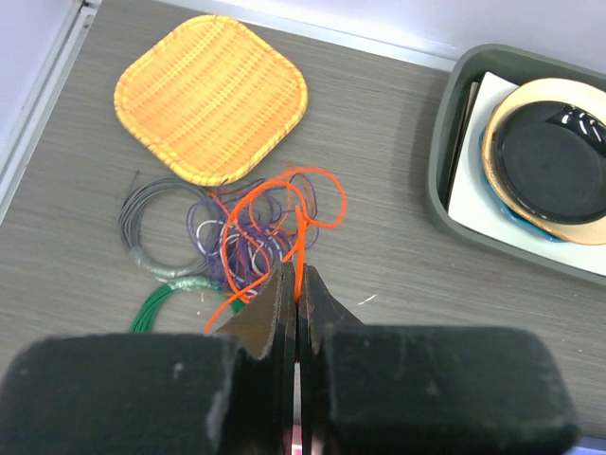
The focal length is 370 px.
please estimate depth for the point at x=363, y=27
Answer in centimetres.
51 cm
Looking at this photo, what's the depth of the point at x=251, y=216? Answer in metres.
0.43 m
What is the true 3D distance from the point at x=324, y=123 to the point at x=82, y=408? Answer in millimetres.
470 mm
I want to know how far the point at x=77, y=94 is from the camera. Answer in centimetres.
46 cm
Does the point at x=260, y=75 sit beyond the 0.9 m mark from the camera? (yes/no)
no
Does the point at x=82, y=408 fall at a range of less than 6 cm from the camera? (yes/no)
yes
